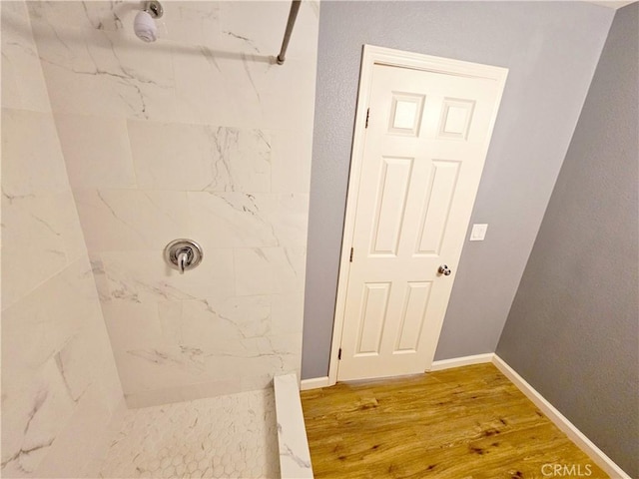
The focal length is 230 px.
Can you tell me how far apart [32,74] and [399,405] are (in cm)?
232

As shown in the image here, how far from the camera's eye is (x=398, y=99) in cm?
117

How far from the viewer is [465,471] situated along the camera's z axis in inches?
47.1

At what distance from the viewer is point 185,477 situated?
38.0 inches

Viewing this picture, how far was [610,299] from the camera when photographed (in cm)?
124

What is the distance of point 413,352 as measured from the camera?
1.70 meters

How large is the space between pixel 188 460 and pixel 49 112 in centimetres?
148

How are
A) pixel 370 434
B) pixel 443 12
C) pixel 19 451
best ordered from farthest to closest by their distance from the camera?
1. pixel 370 434
2. pixel 443 12
3. pixel 19 451

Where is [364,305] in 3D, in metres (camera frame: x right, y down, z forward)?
(0.30, 0.43, 1.51)

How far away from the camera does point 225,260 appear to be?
1.10m

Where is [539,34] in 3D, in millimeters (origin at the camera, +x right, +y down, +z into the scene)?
(1159, -1080, 1218)

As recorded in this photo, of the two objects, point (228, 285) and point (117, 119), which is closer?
point (117, 119)

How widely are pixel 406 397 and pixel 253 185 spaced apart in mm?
1687

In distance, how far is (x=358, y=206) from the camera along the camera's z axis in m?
1.29

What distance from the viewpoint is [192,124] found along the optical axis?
35.9 inches

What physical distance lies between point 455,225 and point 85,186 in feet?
6.05

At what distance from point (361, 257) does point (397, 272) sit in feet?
0.90

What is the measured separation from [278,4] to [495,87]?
1.17 meters

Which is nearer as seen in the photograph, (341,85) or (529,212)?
(341,85)

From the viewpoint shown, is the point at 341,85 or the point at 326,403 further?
the point at 326,403

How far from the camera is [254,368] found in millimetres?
1309

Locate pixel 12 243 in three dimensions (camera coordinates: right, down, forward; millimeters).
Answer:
(-901, 13, 679)

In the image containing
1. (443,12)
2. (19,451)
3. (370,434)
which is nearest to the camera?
(19,451)
